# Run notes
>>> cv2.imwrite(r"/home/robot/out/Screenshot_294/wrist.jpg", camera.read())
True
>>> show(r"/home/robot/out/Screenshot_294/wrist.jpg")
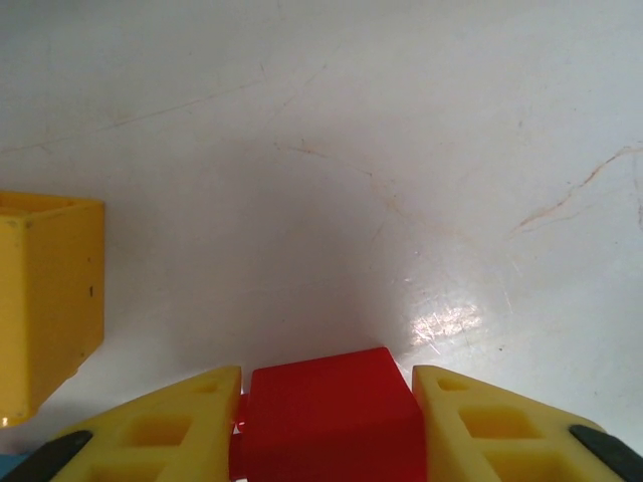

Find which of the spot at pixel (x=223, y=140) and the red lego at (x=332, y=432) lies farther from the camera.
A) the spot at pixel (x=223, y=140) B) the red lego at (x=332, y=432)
A
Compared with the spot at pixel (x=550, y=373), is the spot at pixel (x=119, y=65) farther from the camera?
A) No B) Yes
A
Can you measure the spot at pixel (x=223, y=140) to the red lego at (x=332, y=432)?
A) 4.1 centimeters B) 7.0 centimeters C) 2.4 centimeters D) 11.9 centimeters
B
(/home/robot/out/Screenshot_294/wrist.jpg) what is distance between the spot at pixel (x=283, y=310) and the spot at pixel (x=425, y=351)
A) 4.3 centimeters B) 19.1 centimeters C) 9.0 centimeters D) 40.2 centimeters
A
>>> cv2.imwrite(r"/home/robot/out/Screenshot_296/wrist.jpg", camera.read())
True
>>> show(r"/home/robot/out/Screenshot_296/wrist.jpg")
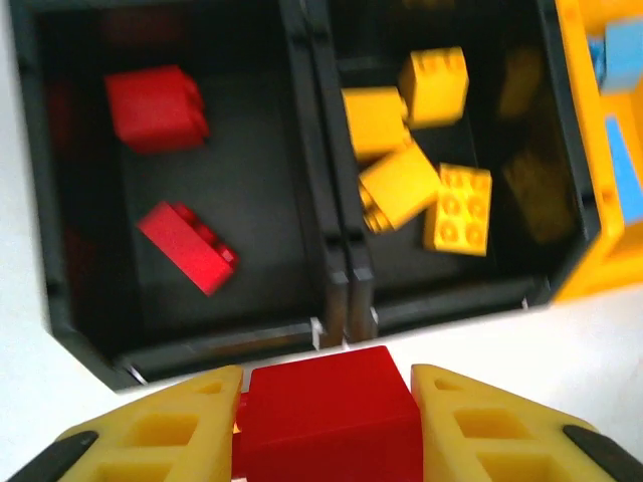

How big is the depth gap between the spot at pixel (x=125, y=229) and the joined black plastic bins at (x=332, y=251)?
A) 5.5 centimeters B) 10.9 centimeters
A
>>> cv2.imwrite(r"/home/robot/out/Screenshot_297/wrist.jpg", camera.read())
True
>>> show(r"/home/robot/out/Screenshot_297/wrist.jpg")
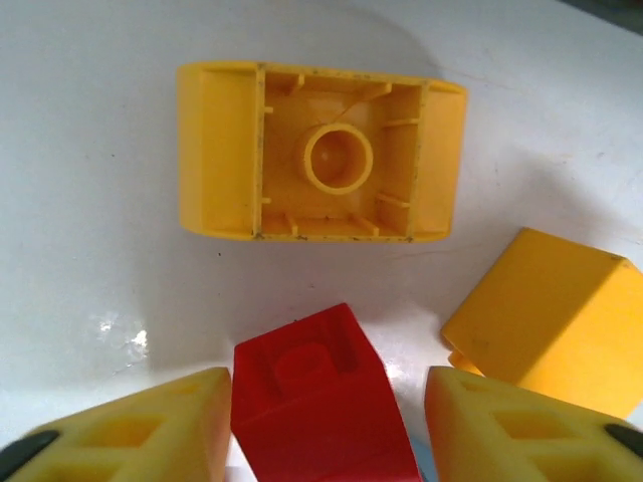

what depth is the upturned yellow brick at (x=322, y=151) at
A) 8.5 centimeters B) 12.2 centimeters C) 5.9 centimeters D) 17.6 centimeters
A
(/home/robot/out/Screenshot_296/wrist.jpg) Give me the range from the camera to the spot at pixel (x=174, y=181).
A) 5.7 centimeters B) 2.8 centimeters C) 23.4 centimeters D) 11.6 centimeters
C
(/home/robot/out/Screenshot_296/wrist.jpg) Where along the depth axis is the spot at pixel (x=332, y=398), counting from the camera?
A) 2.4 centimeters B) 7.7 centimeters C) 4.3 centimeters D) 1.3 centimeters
B
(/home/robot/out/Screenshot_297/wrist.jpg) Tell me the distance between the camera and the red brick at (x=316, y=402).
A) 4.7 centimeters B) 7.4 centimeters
B
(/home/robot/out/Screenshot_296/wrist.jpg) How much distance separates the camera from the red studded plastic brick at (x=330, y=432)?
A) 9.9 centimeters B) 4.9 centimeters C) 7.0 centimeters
C
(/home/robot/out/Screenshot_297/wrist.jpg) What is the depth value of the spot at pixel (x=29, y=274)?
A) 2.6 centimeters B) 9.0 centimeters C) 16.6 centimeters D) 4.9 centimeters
B
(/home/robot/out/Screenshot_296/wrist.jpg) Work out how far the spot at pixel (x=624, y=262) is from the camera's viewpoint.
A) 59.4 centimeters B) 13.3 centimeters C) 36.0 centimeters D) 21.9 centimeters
D
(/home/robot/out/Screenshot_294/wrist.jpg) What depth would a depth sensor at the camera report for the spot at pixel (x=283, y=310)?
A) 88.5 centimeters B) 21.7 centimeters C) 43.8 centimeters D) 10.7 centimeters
D
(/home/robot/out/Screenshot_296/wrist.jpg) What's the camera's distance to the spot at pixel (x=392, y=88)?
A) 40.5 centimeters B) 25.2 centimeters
B
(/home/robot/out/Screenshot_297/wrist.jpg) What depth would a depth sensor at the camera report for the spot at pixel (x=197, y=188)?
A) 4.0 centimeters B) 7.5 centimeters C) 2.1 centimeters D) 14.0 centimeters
B
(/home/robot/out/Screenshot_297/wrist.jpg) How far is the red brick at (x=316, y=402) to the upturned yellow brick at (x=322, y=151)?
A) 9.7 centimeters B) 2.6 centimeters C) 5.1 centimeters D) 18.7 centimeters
C
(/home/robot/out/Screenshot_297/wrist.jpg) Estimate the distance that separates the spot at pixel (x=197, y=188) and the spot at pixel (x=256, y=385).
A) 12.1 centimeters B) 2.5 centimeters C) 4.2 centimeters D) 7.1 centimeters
C
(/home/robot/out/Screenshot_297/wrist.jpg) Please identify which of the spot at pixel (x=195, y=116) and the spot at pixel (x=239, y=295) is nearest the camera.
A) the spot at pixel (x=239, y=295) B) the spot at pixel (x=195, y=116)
B
